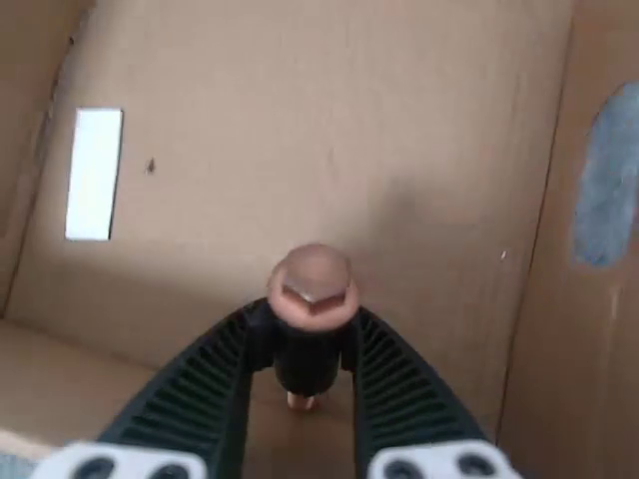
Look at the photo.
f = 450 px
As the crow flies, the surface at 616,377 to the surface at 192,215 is 5.5 inches.
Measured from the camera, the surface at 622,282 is 4.1 inches away.
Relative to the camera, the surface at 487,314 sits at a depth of 6.0 inches.
